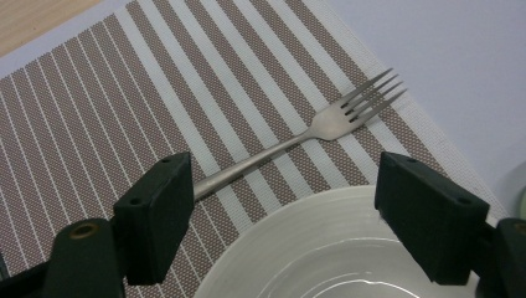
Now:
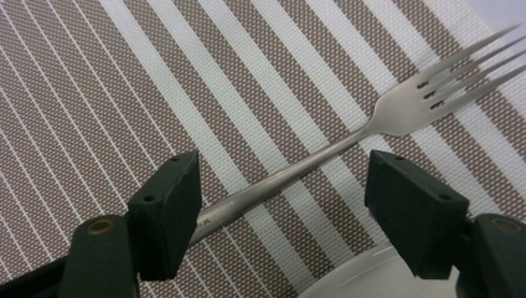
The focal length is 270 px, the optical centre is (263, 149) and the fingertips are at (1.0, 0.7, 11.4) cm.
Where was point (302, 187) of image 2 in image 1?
[259, 174]
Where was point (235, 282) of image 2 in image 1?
[207, 248]
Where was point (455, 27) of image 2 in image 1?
[364, 66]
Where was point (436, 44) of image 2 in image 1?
[352, 76]
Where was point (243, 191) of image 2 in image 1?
[215, 175]
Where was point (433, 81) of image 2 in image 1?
[351, 102]
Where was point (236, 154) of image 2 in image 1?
[214, 149]
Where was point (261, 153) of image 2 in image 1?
[231, 149]
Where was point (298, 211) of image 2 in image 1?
[255, 191]
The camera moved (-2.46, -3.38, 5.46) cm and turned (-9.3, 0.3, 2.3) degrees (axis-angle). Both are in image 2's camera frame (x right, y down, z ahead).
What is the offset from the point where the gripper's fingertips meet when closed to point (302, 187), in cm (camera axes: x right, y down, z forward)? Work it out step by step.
Same point in image 1: (259, 174)
Lens distortion: small
Without the rotation = (259, 174) rotated by (9.3, -0.3, -2.3) degrees = (258, 130)
Shift in y = 130 - 187 = -57 px
Pixels from centre = 130 - 149 = -19 px
Depth = (focal length × move down - pixels from centre × move ahead) / shift = (270 × (-3.38) - (-19) × 5.46) / (-57) = (-912.6 - (-103.74)) / (-57) = -808.86 / (-57) = 14.2 cm
Right of the camera = (x - centre x) × depth / focal length = (302 - 263) × 14.2 / 270 = 2.1 cm
Down from the camera = (y - centre y) × depth / focal length = (187 - 149) × 14.2 / 270 = 2.0 cm
From the fingertips = (right, down, depth) - fingertips = (2.1, 2.0, 14.2) - (1.0, 0.7, 11.4) = (1.1, 1.3, 2.8) cm
Would the fingertips close on that exact spot? no
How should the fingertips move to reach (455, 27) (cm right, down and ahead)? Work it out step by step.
Same point in image 1: (364, 66)
Lens distortion: small
Without the rotation = (364, 66) rotated by (9.3, -0.3, -2.3) degrees = (365, 11)
Shift in x = 365 - 455 = -90 px
Pixels from centre = 365 - 263 = 102 px
Depth = (focal length × move right - pixels from centre × move ahead) / shift = (270 × (-2.46) - 102 × 5.46) / (-90) = (-664.2 - 556.92) / (-90) = -1221.12 / (-90) = 13.6 cm
Right of the camera = (x - centre x) × depth / focal length = (455 - 263) × 13.6 / 270 = 9.7 cm
Down from the camera = (y - centre y) × depth / focal length = (27 - 149) × 13.6 / 270 = -6.1 cm
From the fingertips = (right, down, depth) - fingertips = (9.7, -6.1, 13.6) - (1.0, 0.7, 11.4) = (8.7, -6.8, 2.2) cm
Would the fingertips close on that exact spot? no
